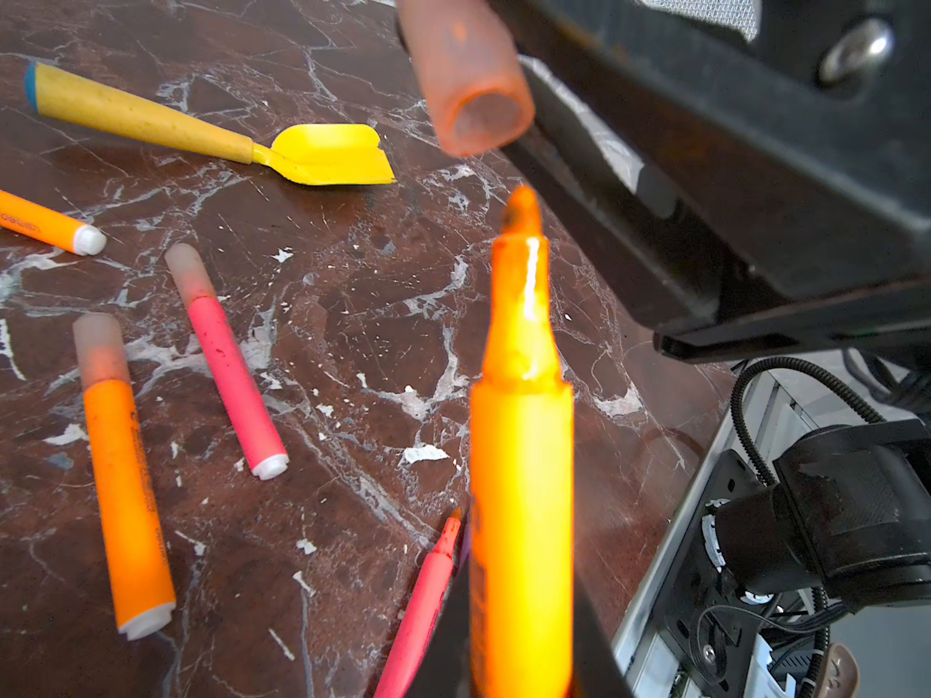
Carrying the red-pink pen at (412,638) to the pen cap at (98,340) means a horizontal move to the left in the frame.
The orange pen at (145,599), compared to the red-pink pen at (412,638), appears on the left side in the image.
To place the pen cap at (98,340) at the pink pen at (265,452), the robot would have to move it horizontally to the right in the image.
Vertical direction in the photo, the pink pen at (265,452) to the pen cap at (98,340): up.
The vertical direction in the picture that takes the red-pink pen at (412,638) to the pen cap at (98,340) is up.
